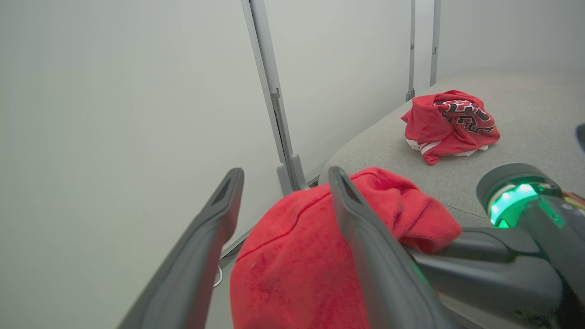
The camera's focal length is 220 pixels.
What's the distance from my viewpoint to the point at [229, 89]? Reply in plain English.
Around 630mm.
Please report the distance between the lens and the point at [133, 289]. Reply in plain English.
I'd say 552mm.
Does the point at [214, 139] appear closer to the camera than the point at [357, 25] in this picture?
yep
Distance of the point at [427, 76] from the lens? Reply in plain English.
Maybe 1433mm.
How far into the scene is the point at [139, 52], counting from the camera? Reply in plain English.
Looks like 467mm.
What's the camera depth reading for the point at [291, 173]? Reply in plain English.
Depth: 888mm.
